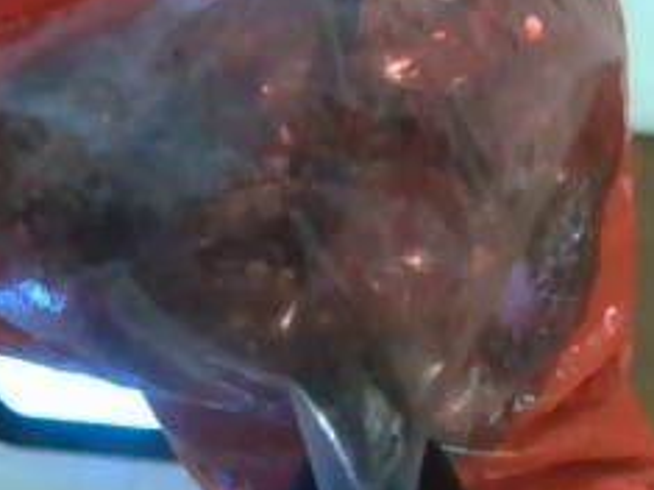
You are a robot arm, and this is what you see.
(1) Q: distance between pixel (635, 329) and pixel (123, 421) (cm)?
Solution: about 14.7 centimetres
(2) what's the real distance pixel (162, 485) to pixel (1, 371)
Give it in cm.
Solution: about 3.6 centimetres
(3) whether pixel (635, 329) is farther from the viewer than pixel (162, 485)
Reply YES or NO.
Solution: YES
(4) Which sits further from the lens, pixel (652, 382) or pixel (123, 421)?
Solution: pixel (652, 382)
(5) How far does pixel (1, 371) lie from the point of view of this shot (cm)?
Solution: about 16.9 centimetres
